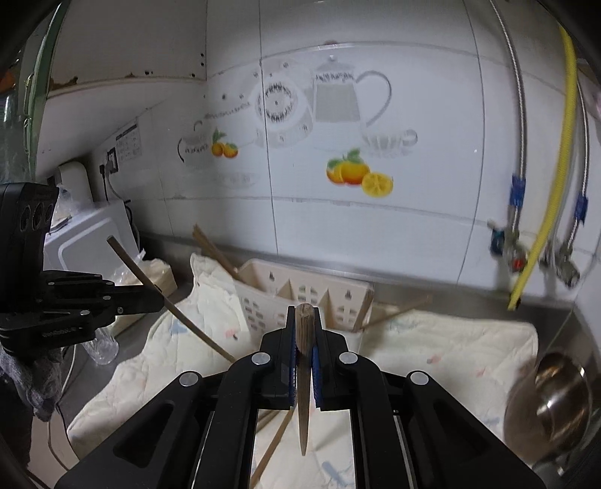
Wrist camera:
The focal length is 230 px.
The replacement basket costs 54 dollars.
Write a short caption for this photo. A gripper holds a wooden stick above a cloth-covered kitchen counter.
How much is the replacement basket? 54 dollars
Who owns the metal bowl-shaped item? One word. Unknown
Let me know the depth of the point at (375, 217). 13.1 in.
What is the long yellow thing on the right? A hose or flexible pipe
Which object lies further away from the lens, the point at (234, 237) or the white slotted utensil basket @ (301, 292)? The point at (234, 237).
